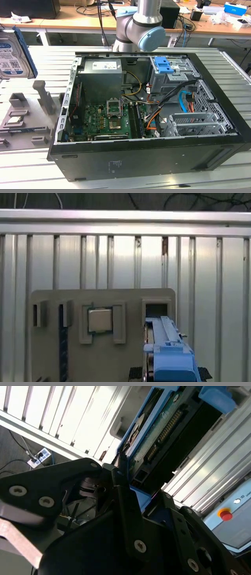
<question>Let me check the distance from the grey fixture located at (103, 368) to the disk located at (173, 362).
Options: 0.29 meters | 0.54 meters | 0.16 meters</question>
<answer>0.29 meters</answer>
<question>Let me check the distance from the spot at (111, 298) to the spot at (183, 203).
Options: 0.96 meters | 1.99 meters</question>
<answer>0.96 meters</answer>
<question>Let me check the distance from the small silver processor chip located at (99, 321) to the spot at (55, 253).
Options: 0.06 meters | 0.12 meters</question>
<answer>0.12 meters</answer>
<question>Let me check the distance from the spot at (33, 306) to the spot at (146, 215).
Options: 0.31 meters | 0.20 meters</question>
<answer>0.20 meters</answer>
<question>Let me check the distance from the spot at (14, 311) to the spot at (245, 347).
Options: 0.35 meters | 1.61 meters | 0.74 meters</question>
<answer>0.35 meters</answer>
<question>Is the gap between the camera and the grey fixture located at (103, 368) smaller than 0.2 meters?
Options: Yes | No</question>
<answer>No</answer>
